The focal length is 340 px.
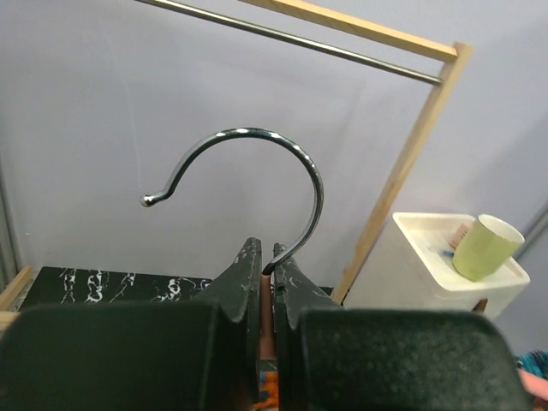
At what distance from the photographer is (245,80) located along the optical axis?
546 mm

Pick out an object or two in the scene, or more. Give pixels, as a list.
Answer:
- metal hook (256, 133)

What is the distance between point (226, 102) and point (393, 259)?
0.454 metres

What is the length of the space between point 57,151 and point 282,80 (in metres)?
0.401

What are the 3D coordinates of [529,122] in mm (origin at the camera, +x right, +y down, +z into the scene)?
(535, -180, 694)

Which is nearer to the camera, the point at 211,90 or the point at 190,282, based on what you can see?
the point at 211,90

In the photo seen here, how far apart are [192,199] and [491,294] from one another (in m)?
0.617

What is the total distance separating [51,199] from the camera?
2.010 feet

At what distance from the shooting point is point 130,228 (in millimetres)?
677

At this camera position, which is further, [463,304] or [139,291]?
[139,291]

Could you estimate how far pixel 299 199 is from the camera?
2.303 ft

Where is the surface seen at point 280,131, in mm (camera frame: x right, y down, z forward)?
(10, -140, 608)

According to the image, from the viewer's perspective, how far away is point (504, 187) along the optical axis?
2.584 feet

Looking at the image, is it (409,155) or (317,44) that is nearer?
(317,44)

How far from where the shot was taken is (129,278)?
0.734 metres

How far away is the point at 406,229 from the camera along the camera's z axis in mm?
706

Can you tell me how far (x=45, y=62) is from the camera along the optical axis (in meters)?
0.485

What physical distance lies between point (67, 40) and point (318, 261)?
653mm
